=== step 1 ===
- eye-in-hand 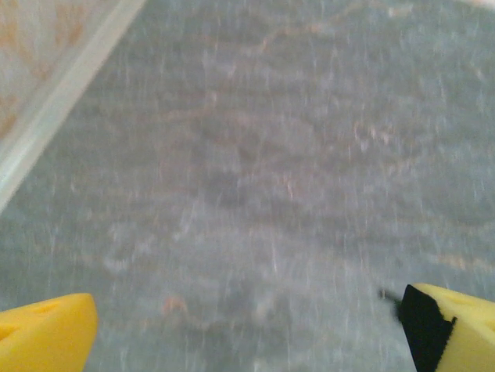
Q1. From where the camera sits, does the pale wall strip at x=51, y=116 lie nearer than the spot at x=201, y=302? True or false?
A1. False

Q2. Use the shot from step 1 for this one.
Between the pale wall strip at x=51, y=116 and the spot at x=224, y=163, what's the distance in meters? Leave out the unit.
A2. 0.180

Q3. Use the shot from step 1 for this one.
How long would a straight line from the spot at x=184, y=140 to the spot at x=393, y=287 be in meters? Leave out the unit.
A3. 0.224

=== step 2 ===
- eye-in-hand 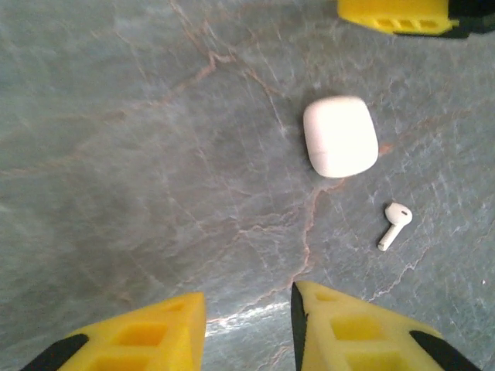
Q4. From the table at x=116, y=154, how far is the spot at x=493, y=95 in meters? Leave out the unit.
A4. 0.327

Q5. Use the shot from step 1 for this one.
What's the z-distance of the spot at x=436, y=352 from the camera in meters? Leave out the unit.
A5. 0.079

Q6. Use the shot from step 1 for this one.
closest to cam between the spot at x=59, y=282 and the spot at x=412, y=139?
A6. spot at x=59, y=282

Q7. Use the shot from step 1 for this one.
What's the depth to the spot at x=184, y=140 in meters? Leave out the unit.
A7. 0.292

